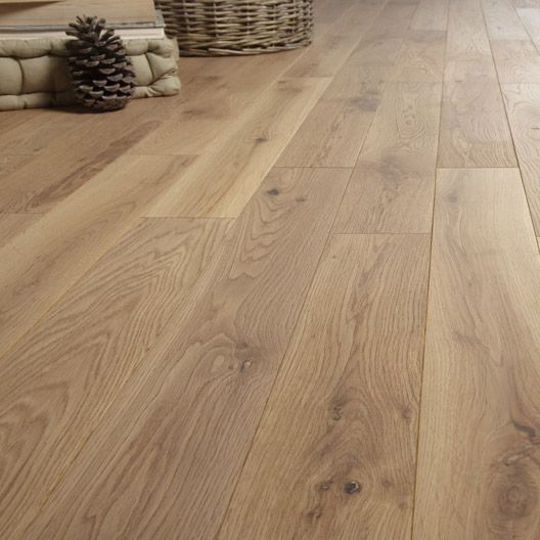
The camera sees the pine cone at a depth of 1.9m.
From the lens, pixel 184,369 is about 1.2m away.
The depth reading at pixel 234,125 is 1.8m.
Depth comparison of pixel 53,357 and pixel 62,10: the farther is pixel 62,10.
